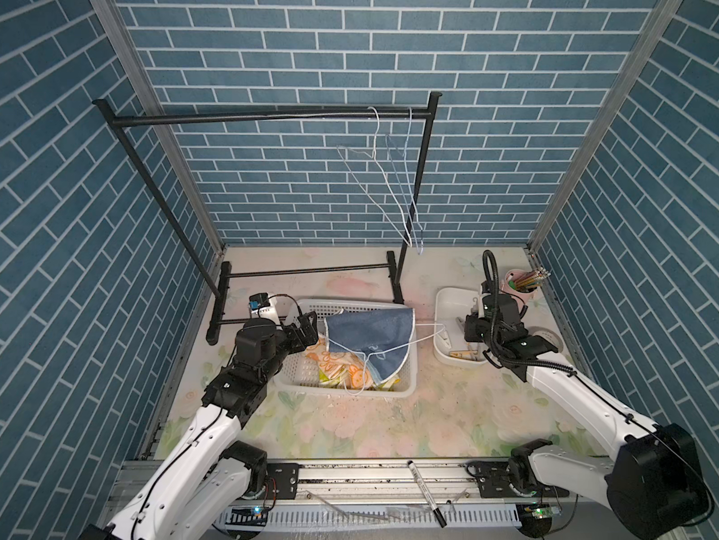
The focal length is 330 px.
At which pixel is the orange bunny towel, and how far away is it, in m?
(352, 370), 0.825 m
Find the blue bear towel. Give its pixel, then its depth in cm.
(383, 337), 89.4 cm
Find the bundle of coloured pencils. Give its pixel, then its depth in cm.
(534, 278), 93.3 cm
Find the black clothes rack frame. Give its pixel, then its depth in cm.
(220, 278), 111.7 cm
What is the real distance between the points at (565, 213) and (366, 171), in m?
0.676
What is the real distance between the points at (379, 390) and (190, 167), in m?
0.870
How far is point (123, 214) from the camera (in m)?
0.775
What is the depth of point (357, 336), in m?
0.900
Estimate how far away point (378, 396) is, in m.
0.876
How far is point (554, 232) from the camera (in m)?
1.170
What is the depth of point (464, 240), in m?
1.267
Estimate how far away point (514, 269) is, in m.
1.019
